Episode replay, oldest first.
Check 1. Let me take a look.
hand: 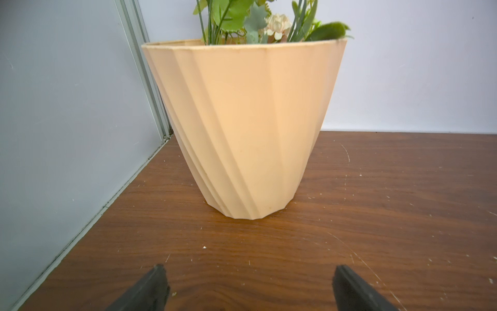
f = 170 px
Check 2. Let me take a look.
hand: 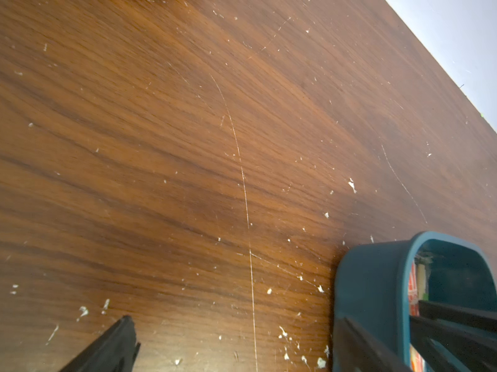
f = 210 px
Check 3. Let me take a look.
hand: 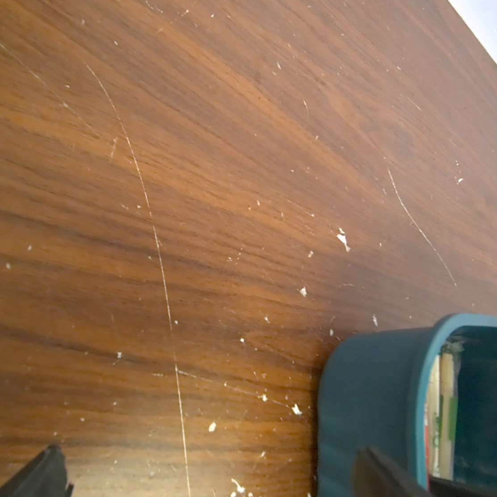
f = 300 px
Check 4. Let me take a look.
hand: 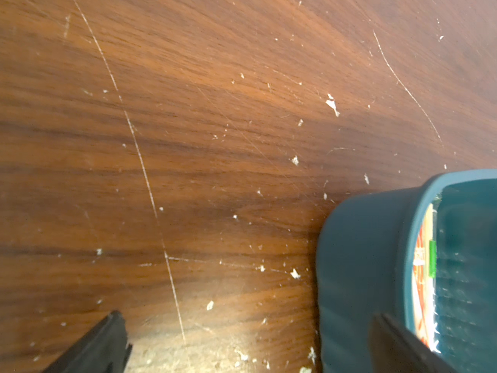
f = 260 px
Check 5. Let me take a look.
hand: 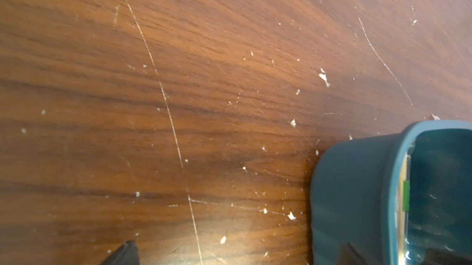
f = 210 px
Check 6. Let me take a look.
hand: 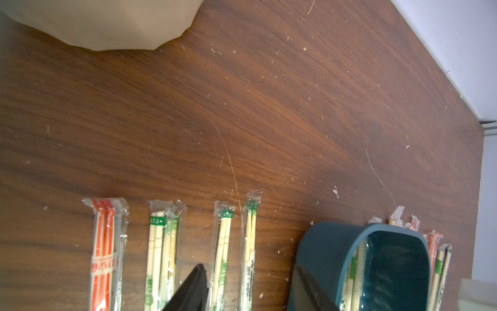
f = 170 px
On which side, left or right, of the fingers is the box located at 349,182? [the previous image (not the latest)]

Aligning the TCP with the box located at 349,182 requires a shift to the right.

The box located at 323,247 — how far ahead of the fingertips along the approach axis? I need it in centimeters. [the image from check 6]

The approach depth from the fingertips to the box located at 323,247 is about 5.0 cm.

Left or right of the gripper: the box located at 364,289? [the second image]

To line up with the box located at 364,289, the gripper must shift right.

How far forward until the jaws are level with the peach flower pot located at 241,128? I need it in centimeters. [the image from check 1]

The axial distance from the jaws to the peach flower pot located at 241,128 is 8.2 cm.

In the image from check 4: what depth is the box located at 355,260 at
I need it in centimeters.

In camera coordinates, the box located at 355,260 has a depth of 12.9 cm.

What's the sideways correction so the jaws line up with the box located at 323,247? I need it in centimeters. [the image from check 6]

I need to move sideways to line up with the box located at 323,247, and the move is 6.8 cm to the right.

